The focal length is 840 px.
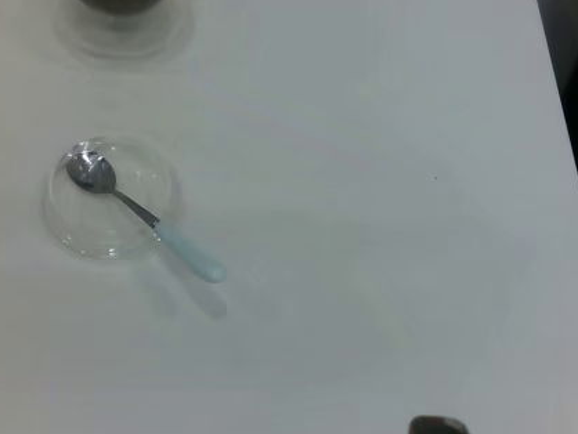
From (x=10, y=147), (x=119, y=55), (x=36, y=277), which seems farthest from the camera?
(x=119, y=55)

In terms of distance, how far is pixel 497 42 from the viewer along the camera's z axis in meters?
0.648

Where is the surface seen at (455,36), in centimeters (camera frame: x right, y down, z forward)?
(12.5, -13.6, 64.7)

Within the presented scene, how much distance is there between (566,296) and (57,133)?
344mm

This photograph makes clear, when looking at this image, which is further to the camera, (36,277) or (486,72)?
(486,72)

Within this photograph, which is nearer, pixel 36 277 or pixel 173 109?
pixel 36 277

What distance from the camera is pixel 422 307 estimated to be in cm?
52.0

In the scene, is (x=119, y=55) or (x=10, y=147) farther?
(x=119, y=55)

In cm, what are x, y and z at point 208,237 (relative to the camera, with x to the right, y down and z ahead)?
(-5.1, 1.3, 52.7)

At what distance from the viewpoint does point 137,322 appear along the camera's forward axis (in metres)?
0.490

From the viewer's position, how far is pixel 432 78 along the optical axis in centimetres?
62.1

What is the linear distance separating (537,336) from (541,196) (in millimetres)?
105

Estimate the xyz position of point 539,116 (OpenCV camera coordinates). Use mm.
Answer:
(179, -71, 613)

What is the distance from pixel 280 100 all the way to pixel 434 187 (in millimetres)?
124

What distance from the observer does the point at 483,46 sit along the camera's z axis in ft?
2.115

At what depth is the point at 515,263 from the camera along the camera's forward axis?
1.789ft

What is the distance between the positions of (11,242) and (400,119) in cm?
27.5

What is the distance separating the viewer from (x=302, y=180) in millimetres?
559

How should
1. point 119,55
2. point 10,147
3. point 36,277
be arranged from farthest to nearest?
point 119,55, point 10,147, point 36,277

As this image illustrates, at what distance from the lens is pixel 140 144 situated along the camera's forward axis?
1.834 feet

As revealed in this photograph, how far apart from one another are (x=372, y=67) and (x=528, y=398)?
10.29 inches

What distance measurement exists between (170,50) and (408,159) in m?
0.187

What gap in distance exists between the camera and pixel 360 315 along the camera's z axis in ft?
1.676
